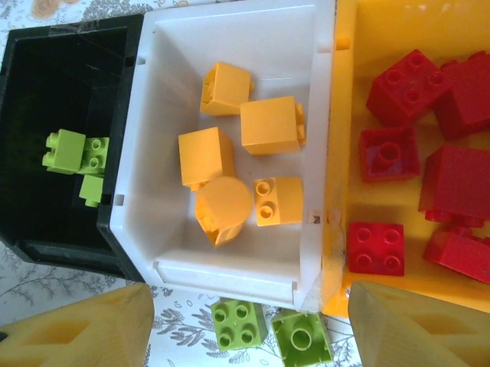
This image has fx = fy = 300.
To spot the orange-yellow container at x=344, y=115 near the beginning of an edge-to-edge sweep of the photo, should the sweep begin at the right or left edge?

right

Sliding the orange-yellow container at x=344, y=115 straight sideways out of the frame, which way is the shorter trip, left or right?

right

